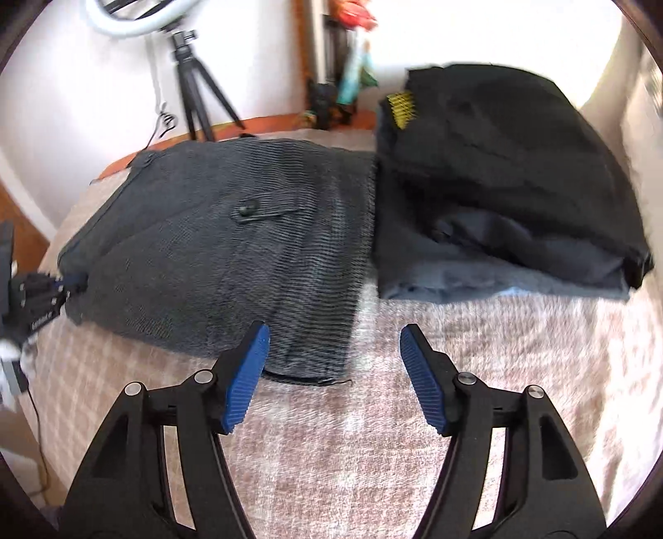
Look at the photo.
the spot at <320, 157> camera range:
0.198 m
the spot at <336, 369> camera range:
0.133 m
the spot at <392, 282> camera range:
0.142 m
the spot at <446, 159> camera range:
0.114 m
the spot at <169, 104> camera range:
0.355 m
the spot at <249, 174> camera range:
0.232 m
